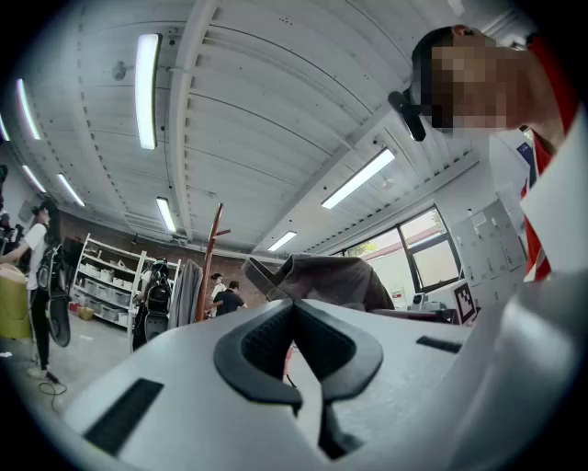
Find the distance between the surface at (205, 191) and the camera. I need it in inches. 86.4 inches
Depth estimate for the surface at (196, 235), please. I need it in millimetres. 3659 millimetres
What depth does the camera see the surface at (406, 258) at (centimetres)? 253.7 centimetres
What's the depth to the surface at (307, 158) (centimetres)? 176.5 centimetres
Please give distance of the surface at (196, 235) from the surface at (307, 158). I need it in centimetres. 381.2 centimetres
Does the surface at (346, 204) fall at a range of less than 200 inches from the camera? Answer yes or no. yes
